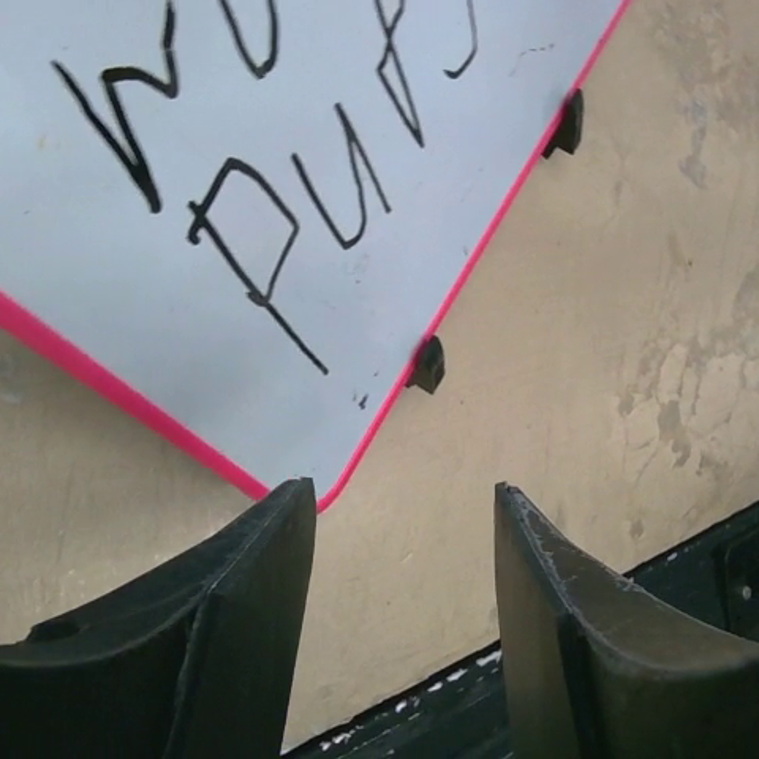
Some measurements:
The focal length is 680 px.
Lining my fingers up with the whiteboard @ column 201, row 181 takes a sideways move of 4.9 centimetres to the left.
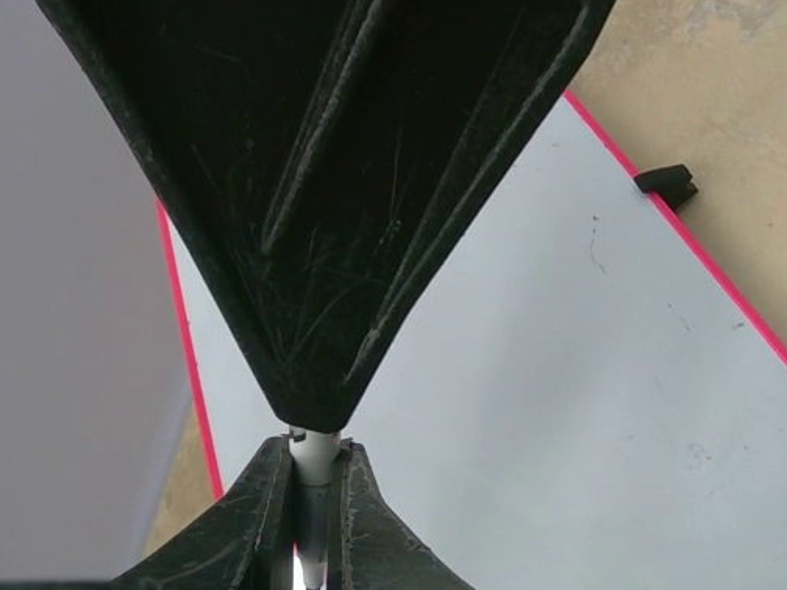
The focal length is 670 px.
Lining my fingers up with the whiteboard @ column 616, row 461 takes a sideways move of 13.5 centimetres to the right.
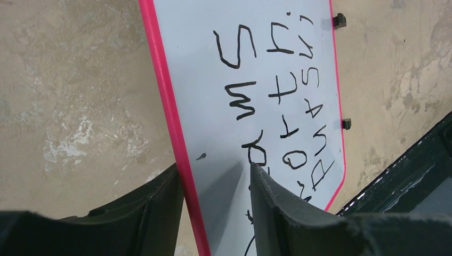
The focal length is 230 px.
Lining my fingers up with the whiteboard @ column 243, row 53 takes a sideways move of 1.9 centimetres to the right.
